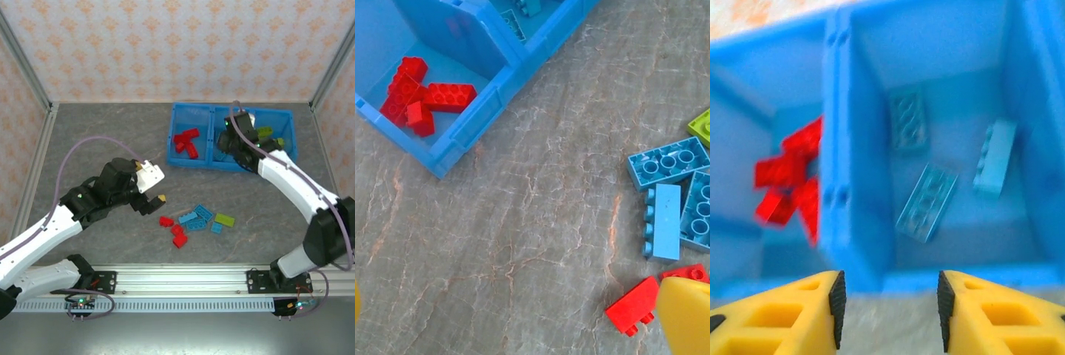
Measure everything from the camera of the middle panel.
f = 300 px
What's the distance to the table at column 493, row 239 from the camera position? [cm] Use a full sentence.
The range from the camera to the table at column 493, row 239 is 31.3 cm.

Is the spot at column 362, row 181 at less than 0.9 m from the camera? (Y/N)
Y

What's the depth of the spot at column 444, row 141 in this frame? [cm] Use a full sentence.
From the viewpoint of this photo, the spot at column 444, row 141 is 30.4 cm away.

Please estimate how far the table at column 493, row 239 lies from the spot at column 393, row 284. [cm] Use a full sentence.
The segment joining the table at column 493, row 239 and the spot at column 393, row 284 has a length of 12.2 cm.

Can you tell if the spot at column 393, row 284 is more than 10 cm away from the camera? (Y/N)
Y

